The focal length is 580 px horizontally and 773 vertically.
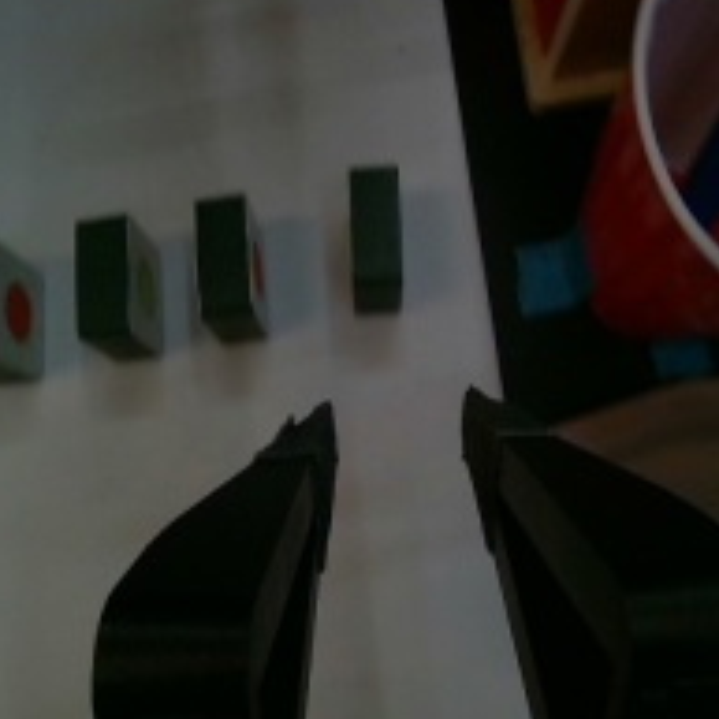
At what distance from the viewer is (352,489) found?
9.67 inches

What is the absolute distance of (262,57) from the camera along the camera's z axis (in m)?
0.277

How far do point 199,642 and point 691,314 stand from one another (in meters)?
0.185

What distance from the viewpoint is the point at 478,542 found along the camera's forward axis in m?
0.240

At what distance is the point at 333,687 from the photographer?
233 mm

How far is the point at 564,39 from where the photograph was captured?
24.8 centimetres

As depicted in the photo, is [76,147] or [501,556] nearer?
[501,556]

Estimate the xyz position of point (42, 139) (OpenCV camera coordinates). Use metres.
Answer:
(-0.148, -0.077, 0.274)

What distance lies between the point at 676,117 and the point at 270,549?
0.220 m

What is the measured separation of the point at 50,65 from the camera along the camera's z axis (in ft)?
0.919

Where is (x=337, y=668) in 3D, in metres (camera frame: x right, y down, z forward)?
(-0.009, 0.093, 0.234)

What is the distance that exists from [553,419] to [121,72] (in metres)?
0.233

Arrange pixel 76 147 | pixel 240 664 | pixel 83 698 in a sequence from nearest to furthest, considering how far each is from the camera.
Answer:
1. pixel 240 664
2. pixel 83 698
3. pixel 76 147

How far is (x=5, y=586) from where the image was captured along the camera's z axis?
9.55 inches

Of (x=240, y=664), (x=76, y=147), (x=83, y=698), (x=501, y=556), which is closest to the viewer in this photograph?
(x=240, y=664)

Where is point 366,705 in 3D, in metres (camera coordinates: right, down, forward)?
(0.003, 0.104, 0.232)

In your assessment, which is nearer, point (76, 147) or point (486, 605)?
point (486, 605)

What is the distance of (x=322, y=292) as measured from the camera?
10.20 inches

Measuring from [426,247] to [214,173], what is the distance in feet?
0.329

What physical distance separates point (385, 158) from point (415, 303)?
0.174 ft

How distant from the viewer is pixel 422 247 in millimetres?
260

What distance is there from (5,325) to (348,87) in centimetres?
16.5
